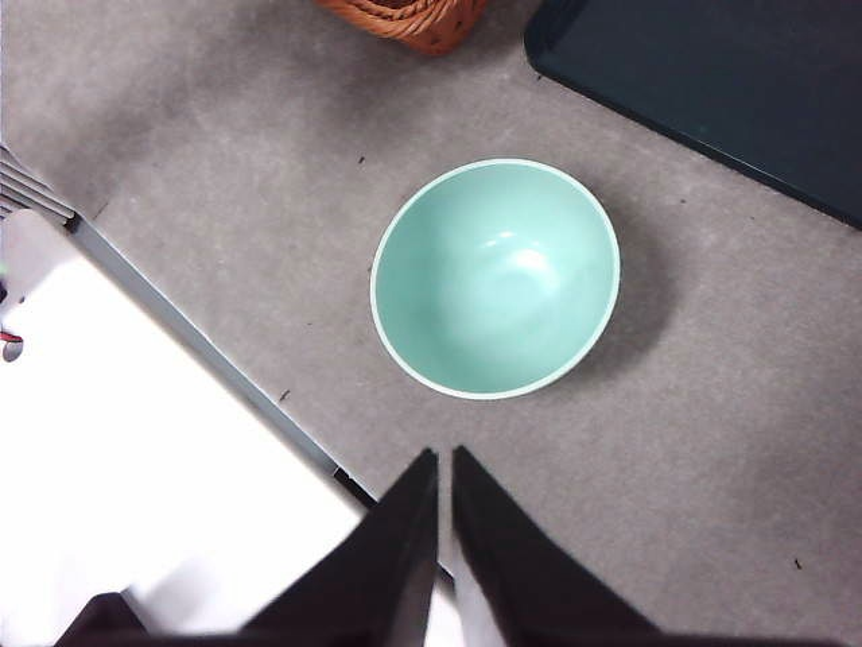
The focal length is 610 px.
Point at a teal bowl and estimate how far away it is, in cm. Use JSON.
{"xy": [494, 270], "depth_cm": 34.1}
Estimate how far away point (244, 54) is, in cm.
45.4
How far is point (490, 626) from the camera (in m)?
0.079
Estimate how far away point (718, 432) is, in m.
0.287
